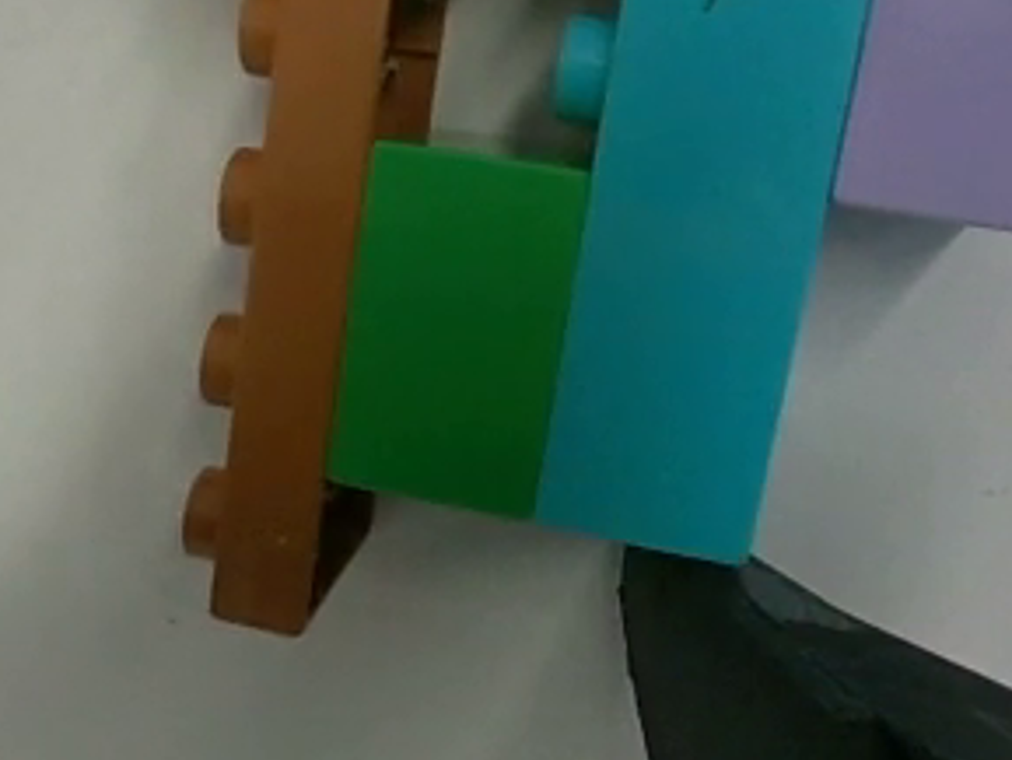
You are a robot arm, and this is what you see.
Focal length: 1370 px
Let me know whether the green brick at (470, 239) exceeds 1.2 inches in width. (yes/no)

no

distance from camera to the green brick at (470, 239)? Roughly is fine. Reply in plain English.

Roughly 5 inches from the viewpoint.

